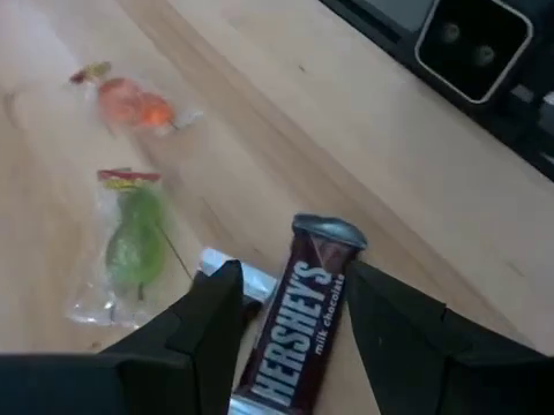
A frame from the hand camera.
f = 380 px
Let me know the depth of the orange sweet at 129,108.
~7.5 inches
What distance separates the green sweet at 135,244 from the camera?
~6.3 inches
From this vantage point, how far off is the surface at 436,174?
~6.8 inches
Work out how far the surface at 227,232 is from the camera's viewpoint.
~6.5 inches
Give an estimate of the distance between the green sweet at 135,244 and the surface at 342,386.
~4.0 inches
